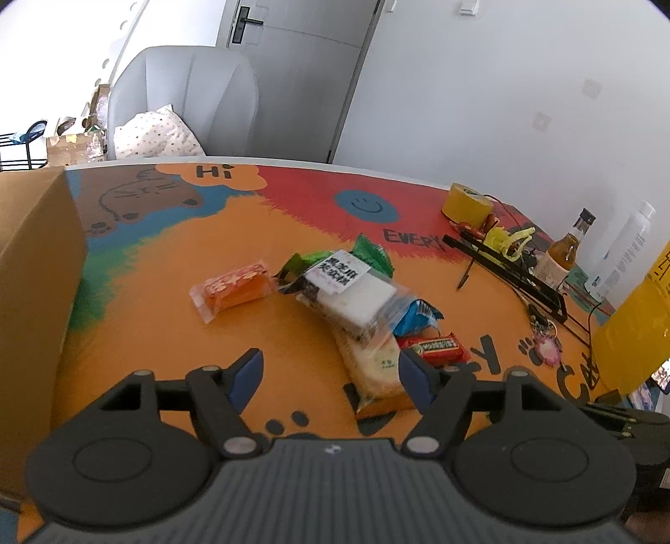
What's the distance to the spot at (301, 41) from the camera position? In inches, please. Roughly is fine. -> Close to 55 in.
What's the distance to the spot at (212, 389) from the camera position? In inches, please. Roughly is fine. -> Close to 3 in.
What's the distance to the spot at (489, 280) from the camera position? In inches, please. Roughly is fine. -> Close to 15 in.
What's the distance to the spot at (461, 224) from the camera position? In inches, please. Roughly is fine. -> Close to 18 in.
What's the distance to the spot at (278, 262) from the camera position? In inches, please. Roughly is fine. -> Close to 12 in.
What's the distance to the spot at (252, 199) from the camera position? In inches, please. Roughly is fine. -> Close to 14 in.
